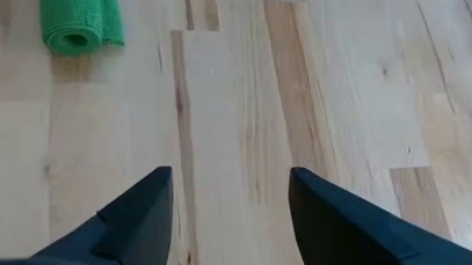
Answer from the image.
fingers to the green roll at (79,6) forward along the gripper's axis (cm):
16.5
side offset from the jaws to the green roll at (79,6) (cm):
9.0 left
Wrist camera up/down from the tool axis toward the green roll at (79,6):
up
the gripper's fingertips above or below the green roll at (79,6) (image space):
below
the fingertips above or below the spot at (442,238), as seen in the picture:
above
